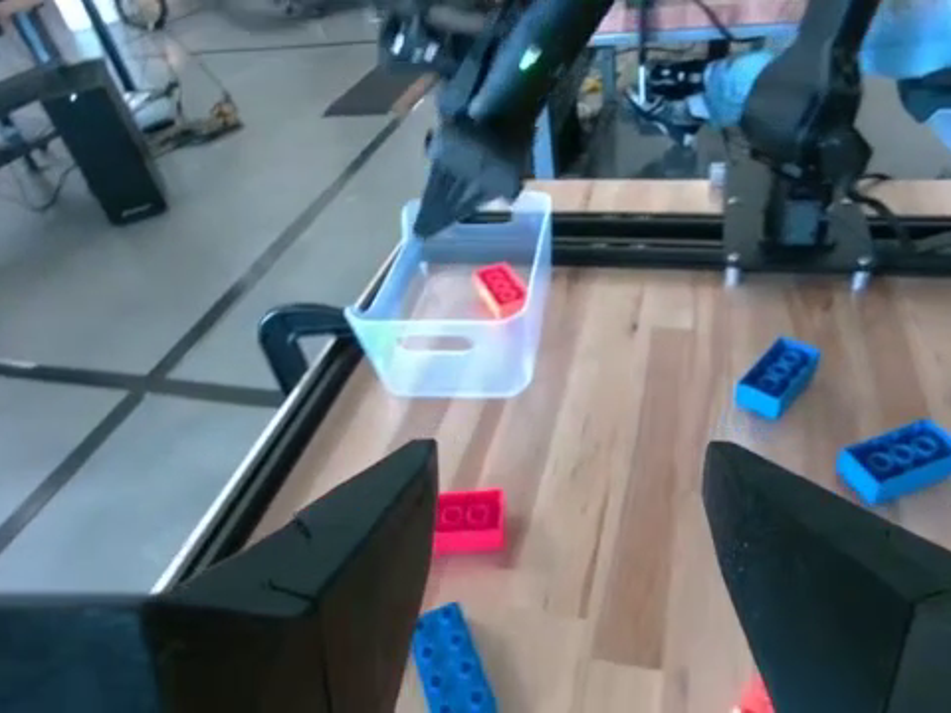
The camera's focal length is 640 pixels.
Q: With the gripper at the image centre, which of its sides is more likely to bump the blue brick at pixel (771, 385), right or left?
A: right
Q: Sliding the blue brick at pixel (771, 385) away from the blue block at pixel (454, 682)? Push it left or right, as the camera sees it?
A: right
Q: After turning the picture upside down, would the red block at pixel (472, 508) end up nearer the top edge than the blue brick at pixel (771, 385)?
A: yes
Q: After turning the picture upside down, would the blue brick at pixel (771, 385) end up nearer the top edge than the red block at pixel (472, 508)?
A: no
